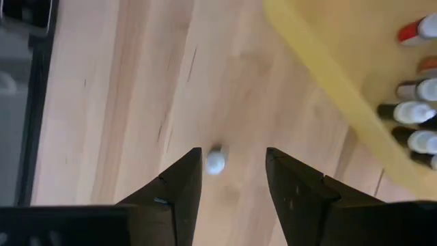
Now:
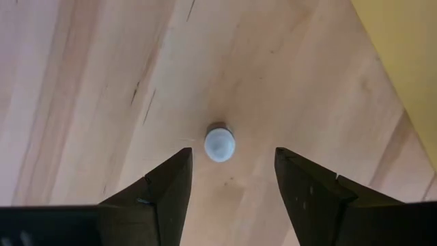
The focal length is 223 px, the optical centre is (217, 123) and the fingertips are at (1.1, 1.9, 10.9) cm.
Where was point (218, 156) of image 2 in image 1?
[214, 171]
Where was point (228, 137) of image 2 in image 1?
[219, 158]
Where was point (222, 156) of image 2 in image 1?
[216, 171]
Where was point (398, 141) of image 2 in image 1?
[349, 148]
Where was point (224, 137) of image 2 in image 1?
[217, 157]
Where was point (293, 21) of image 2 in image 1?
[261, 69]
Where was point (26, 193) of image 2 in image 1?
[98, 197]
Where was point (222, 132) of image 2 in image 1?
[216, 154]
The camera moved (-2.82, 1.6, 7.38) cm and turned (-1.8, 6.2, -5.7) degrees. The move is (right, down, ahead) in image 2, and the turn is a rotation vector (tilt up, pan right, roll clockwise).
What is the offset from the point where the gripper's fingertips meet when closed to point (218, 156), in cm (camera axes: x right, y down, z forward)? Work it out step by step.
Same point in image 1: (214, 171)
Lens distortion: small
Without the rotation = (214, 171) rotated by (1.8, -6.2, 5.7) degrees = (185, 162)
Shift in x = 185 - 218 = -33 px
Pixels from centre = 185 - 217 = -32 px
Depth = (focal length * move right - pixels from centre * move ahead) / shift = (223 * (-2.82) - (-32) * 7.38) / (-33) = (-628.86 - (-236.16)) / (-33) = -392.7 / (-33) = 11.9 cm
Right of the camera = (x - centre x) * depth / focal length = (218 - 217) * 11.9 / 223 = 0.1 cm
Down from the camera = (y - centre y) * depth / focal length = (156 - 123) * 11.9 / 223 = 1.8 cm
From the fingertips = (right, down, depth) - fingertips = (0.1, 1.8, 11.9) - (1.1, 1.9, 10.9) = (-1.0, -0.1, 1.0) cm
Would closing now pinch that exact spot? maybe
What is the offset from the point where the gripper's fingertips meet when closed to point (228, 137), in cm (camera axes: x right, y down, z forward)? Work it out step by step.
Same point in image 1: (219, 158)
Lens distortion: small
Without the rotation = (219, 158) rotated by (1.8, -6.2, 5.7) degrees = (192, 150)
Shift in x = 192 - 228 = -36 px
Pixels from centre = 192 - 217 = -25 px
Depth = (focal length * move right - pixels from centre * move ahead) / shift = (223 * (-2.82) - (-25) * 7.38) / (-36) = (-628.86 - (-184.5)) / (-36) = -444.36 / (-36) = 12.3 cm
Right of the camera = (x - centre x) * depth / focal length = (228 - 217) * 12.3 / 223 = 0.6 cm
Down from the camera = (y - centre y) * depth / focal length = (137 - 123) * 12.3 / 223 = 0.8 cm
From the fingertips = (right, down, depth) - fingertips = (0.6, 0.8, 12.3) - (1.1, 1.9, 10.9) = (-0.5, -1.1, 1.4) cm
Would closing now pinch that exact spot? no
